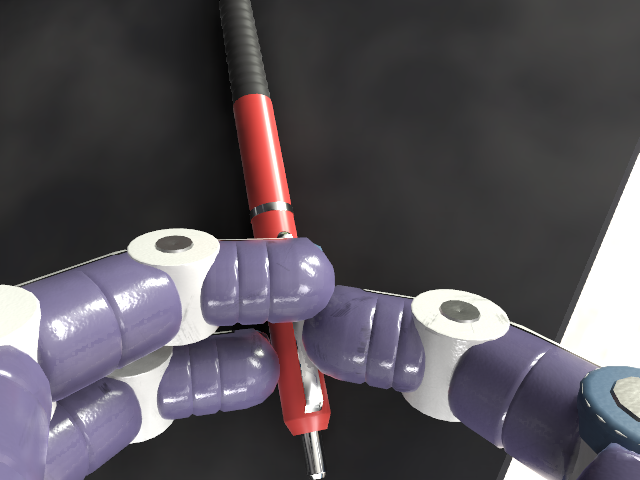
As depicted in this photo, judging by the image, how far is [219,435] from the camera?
122 millimetres

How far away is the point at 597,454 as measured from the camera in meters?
0.077

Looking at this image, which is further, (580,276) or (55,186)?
(55,186)

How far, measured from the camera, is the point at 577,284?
11.8cm

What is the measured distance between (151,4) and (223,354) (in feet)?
0.369

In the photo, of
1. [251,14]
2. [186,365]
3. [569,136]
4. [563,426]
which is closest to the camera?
[563,426]

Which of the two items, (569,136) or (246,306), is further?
(569,136)

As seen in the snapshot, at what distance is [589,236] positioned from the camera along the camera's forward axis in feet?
0.394

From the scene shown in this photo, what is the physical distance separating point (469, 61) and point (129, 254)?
9.6 cm

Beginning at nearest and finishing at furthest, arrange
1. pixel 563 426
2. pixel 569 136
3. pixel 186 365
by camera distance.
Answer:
1. pixel 563 426
2. pixel 186 365
3. pixel 569 136

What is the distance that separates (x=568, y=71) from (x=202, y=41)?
0.098 metres

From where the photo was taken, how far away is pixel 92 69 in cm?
16.0

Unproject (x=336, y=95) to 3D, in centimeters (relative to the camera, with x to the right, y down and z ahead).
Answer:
(0.4, -3.8, 14.2)

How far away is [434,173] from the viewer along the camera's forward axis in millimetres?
131

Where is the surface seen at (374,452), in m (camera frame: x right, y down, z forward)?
(0.012, 0.045, 0.115)

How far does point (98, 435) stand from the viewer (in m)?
0.093

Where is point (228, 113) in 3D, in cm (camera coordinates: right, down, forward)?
(-2.5, -3.4, 14.7)

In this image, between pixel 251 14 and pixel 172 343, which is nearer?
pixel 172 343

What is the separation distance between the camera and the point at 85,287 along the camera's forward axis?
0.081 m

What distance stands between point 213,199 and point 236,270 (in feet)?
0.159

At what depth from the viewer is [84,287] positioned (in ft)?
0.267

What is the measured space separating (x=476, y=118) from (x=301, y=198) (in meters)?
0.047

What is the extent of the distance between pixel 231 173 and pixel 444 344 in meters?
0.073
